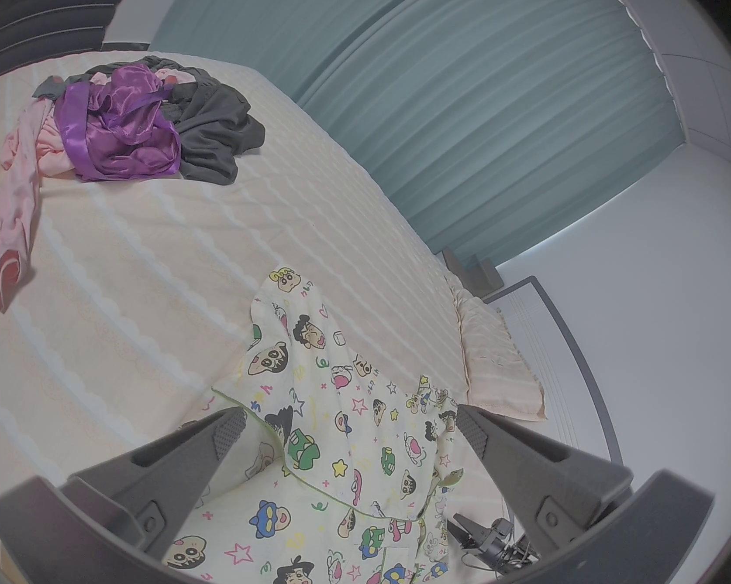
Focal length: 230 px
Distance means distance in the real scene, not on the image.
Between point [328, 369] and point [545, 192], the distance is 172.8cm.
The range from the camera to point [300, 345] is 30.2cm.
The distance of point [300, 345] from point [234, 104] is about 46.9cm.
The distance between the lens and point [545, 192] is 121.0cm.
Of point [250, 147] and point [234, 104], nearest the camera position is point [234, 104].
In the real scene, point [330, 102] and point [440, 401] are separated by 156.0cm, point to point.
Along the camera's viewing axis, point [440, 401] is 50.7cm out.
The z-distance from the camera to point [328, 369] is 31.3cm.
